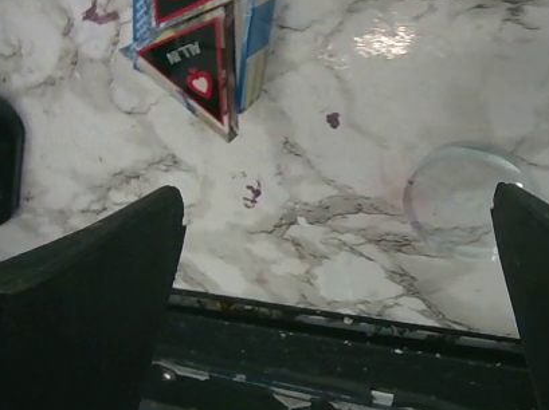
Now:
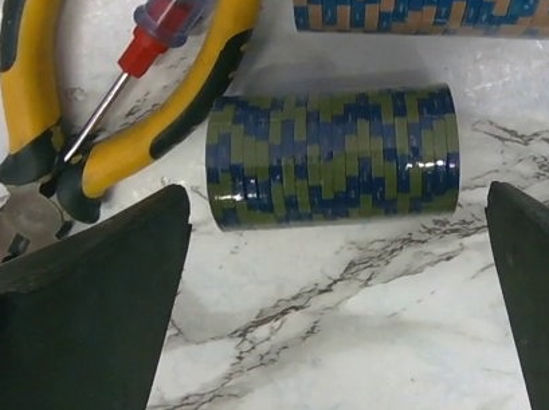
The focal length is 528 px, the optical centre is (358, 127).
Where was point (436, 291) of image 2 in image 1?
out of view
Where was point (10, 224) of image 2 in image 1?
out of view
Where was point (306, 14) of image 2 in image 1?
out of view
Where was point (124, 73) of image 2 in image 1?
out of view
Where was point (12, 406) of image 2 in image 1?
on the gripper
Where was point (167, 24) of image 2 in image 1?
out of view
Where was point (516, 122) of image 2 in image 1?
out of view
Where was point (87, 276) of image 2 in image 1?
on the gripper
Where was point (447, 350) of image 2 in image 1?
out of view
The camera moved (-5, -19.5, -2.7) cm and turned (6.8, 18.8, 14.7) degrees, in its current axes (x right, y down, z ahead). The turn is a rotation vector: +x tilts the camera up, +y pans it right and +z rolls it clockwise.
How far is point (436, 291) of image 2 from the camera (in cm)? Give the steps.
Same point in image 1: out of view, so can't triangulate
Estimated depth ≈ 20.3 cm
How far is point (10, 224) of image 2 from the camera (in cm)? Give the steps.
Same point in image 1: out of view, so can't triangulate
Estimated depth ≈ 17.0 cm
